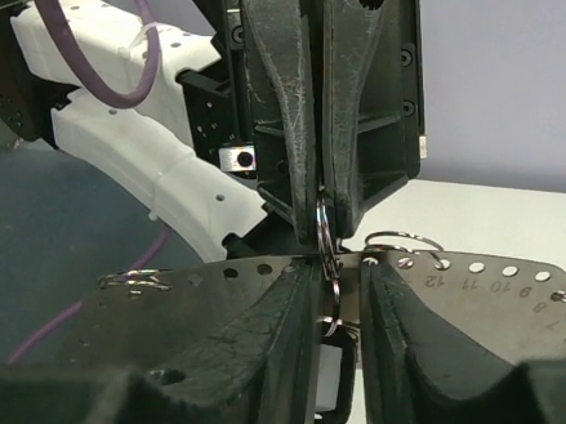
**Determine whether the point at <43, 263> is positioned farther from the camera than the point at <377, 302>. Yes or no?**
yes

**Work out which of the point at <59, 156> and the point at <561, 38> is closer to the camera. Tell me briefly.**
The point at <561, 38>, I think.

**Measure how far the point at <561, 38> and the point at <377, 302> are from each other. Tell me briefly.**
Close to 22.4 inches.

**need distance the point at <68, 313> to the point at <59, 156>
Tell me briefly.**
About 10.8 inches apart.

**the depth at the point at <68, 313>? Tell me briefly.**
Estimated at 22.8 inches.

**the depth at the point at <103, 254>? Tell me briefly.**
Roughly 25.1 inches from the viewpoint.

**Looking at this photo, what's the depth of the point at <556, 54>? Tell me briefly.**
22.8 inches.

